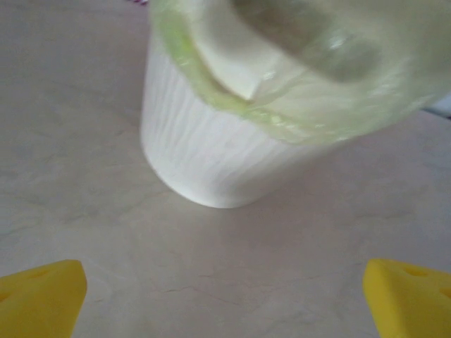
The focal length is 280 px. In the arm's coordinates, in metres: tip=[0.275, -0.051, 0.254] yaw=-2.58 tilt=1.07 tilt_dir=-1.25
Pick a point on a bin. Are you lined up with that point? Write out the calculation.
Bin: pixel (212, 158)
Where the gripper would land, going straight down: (132, 320)
Offset right in the picture ≈ 0.039 m
Offset up in the picture ≈ 0.131 m
Picture right, in the arm's axes = (cos(yaw), sin(yaw)) = (cos(-2.58), sin(-2.58)) = (-0.846, -0.533)
Picture up, in the arm's axes = (-sin(yaw), cos(yaw)) = (0.533, -0.846)
Move = offset right × picture right + offset up × picture up = 0.039 × (-0.846, -0.533) + 0.131 × (0.533, -0.846) = (0.037, -0.132) m
Goal = tip + move = (0.275, -0.051) + (0.037, -0.132) = (0.312, -0.183) m
Distance to move = √(0.037² + (-0.132)²) = 0.137 m
Lined up (within 0.02 m)? 0.137 ≥ 0.02, so no
